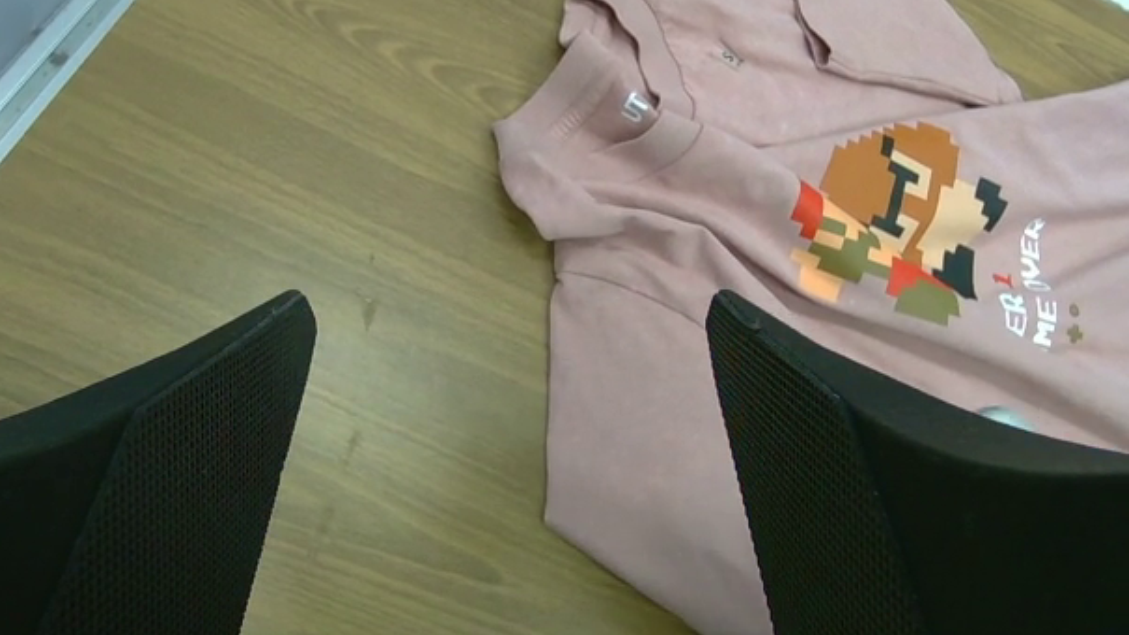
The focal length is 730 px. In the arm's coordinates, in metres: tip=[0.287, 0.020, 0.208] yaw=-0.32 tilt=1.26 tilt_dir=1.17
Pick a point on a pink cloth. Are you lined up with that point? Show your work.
Pink cloth: at (769, 116)
Going straight down, the gripper lands at: (410, 414)
Gap right in the image ~ 0.191 m
Gap up in the image ~ 0.170 m
Image right, in the arm's axes = (cos(yaw), sin(yaw)) = (cos(-0.32), sin(-0.32)) = (0.949, -0.315)
Image up, in the arm's axes = (-sin(yaw), cos(yaw)) = (0.315, 0.949)
Move = gap right * image right + gap up * image up = 0.191 * (0.949, -0.315) + 0.170 * (0.315, 0.949) = (0.235, 0.101) m
Target = tip + move = (0.287, 0.020) + (0.235, 0.101) = (0.522, 0.121) m
Length of the move = sqrt(0.235**2 + 0.101**2) = 0.256 m
Lined up (within 0.02 m)? 0.256 >= 0.02, so no
